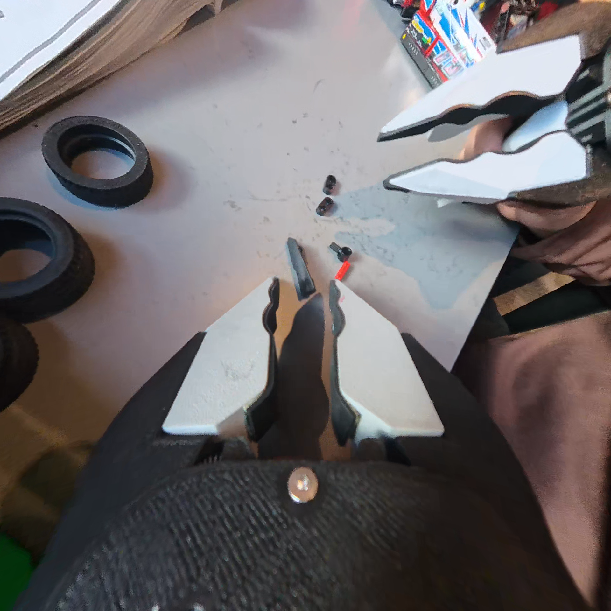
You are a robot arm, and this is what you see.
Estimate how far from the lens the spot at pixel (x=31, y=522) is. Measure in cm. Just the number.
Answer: 9.6
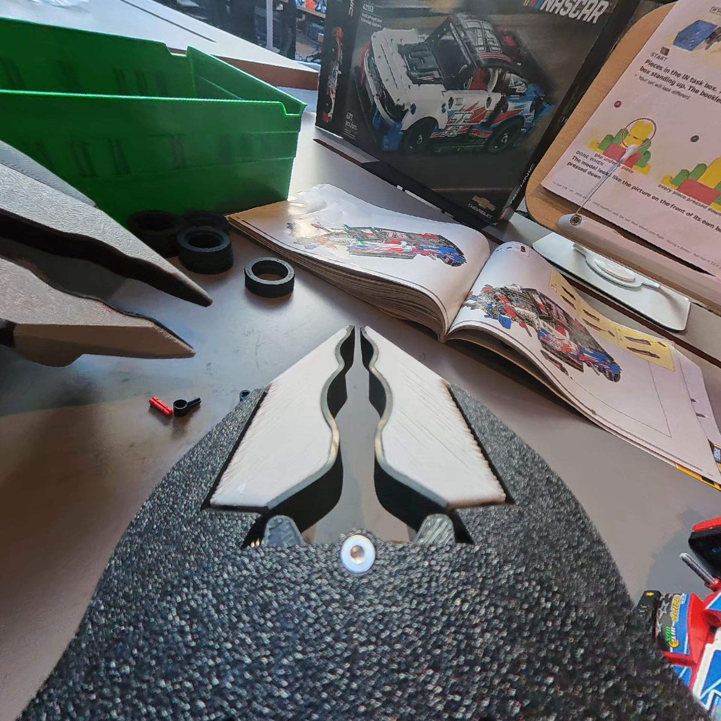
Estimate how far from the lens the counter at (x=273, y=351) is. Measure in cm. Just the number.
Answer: 22.8
